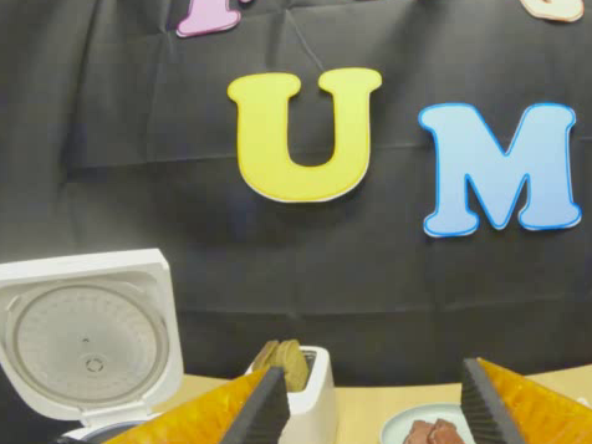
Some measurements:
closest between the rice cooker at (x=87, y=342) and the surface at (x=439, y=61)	the rice cooker at (x=87, y=342)
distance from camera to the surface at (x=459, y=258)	79.7 cm
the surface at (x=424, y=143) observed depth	80.1 cm
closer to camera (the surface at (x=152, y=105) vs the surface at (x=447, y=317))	the surface at (x=447, y=317)
